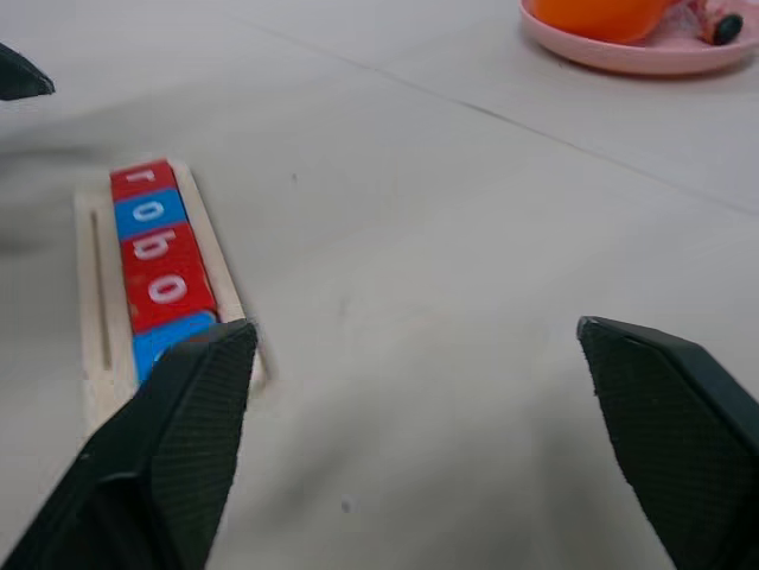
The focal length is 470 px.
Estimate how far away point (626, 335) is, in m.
0.085
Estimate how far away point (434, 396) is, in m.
0.162
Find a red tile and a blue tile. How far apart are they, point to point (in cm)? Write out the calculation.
Red tile: pixel (148, 177), depth ≈ 25.3 cm
Blue tile: pixel (146, 213), depth ≈ 23.1 cm
Offset across the image ≈ 2.5 cm
Depth offset = 25.3 - 23.1 = 2.2 cm
Total distance = √(offset across the image² + depth offset²) = √(2.5² + 2.2²) = 3.3 cm
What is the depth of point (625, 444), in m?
0.084
